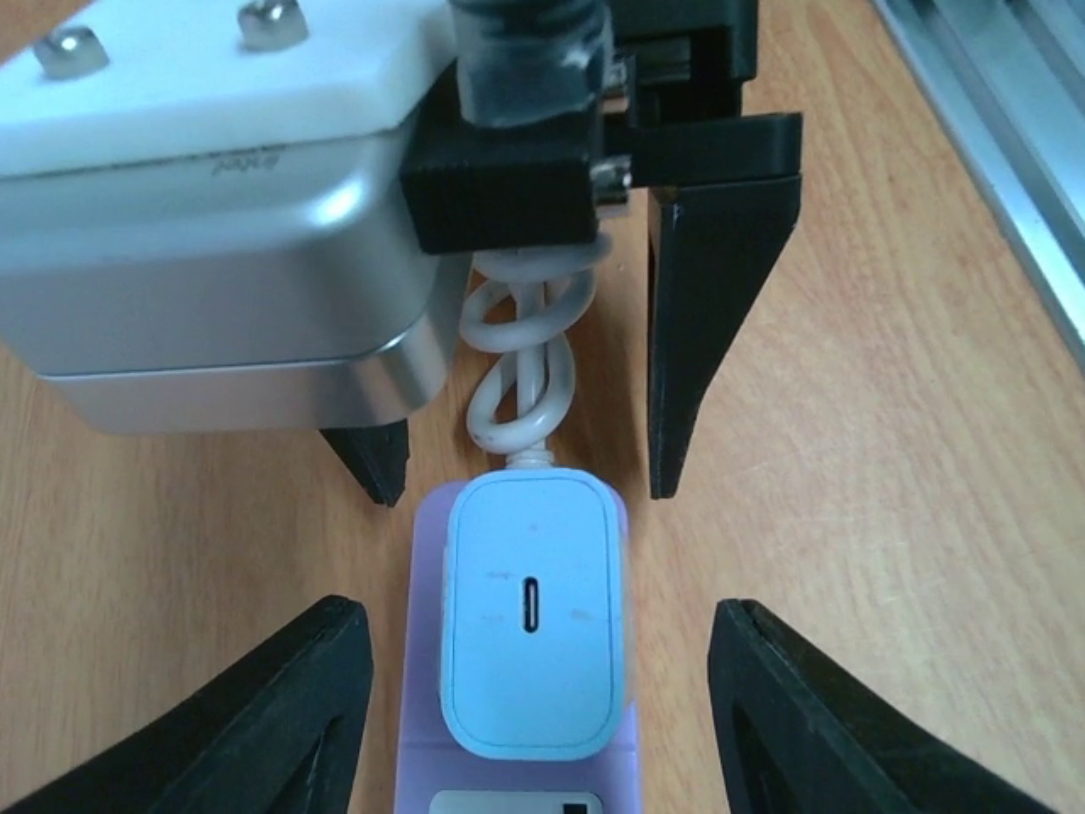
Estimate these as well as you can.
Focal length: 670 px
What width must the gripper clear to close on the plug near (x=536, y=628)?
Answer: about 2.8 centimetres
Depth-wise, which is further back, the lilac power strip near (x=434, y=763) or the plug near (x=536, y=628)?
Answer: the lilac power strip
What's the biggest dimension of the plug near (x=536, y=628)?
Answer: about 4.2 centimetres
